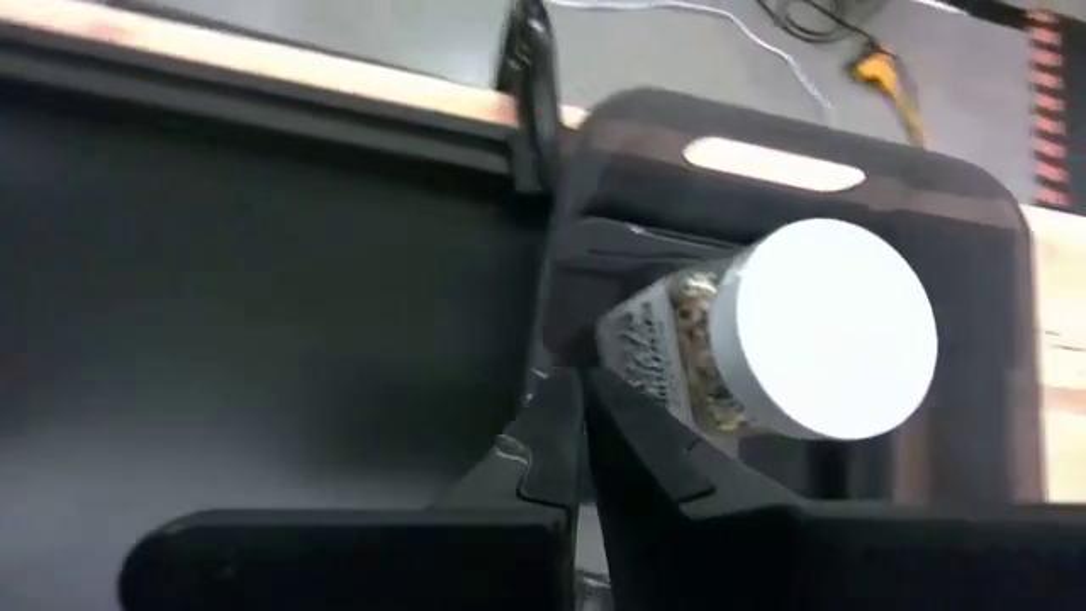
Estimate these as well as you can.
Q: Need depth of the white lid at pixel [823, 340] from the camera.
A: About 4.2 inches
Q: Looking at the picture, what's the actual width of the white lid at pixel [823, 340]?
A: About 1.8 inches
